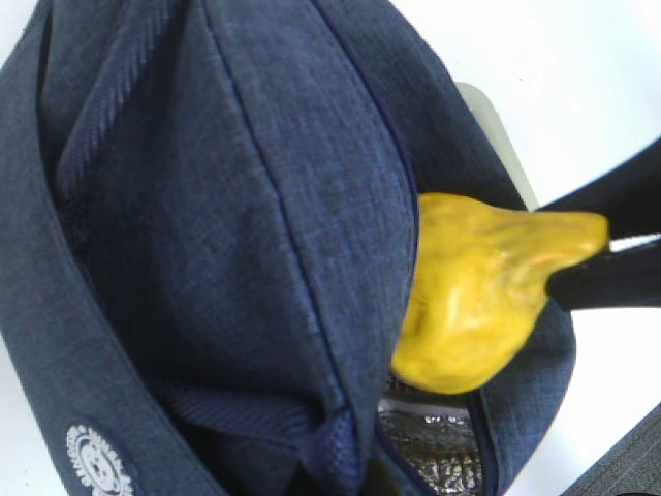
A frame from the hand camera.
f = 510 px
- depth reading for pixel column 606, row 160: 45.3 cm
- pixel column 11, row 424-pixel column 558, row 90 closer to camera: pixel column 11, row 424
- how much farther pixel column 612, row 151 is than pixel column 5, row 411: 18.0 cm
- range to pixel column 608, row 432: 38.6 cm
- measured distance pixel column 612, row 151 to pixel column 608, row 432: 23.8 cm
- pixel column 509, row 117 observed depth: 42.8 cm
